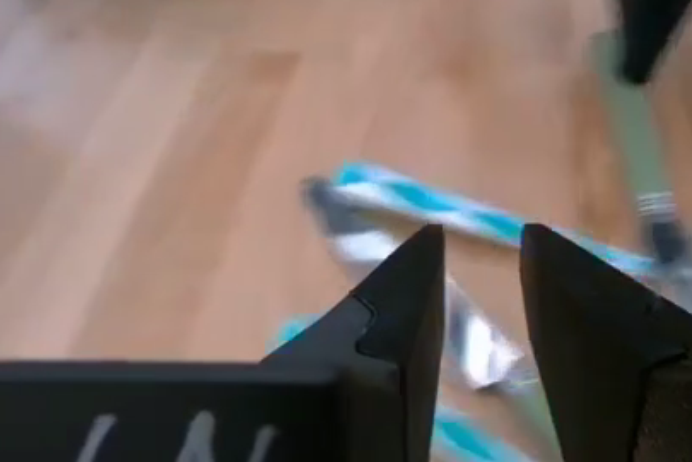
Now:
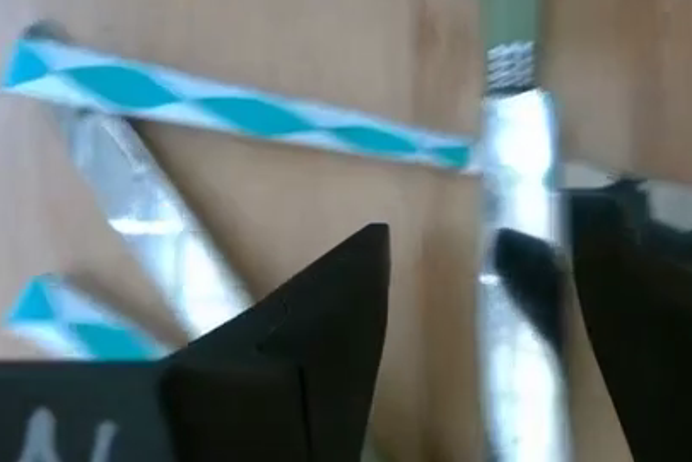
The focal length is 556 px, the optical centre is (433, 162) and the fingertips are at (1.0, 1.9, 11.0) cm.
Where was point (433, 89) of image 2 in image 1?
[593, 240]
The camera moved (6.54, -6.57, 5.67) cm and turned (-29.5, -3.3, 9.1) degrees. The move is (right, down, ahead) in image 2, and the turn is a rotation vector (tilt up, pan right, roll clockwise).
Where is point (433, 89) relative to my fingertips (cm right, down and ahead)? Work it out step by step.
Match in image 1: (593, 240)
Lens distortion: small
Corrected for the turn = (593, 240) rotated by (29.5, 3.3, -9.1) degrees = (630, -91)
Shift in x = 630 − 433 = 197 px
Pixels from centre = 630 − 433 = 197 px
Depth = (focal length × move right − pixels from centre × move ahead) ÷ shift = (556 × 6.54 − 197 × 5.67) ÷ 197 = (3636.24 − 1116.99) ÷ 197 = 2519.25 ÷ 197 = 12.8 cm
Right of the camera = (x − centre x) × depth ÷ focal length = (433 − 433) × 12.8 ÷ 556 = 0.0 cm
Down from the camera = (y − centre y) × depth ÷ focal length = (89 − 162) × 12.8 ÷ 556 = -1.7 cm
Offset = (right, down, depth) − fingertips = (0.0, -1.7, 12.8) − (1.0, 1.9, 11.0) = (-1.0, -3.6, 1.8) cm
If I closed now, would that point be between the fingertips? no
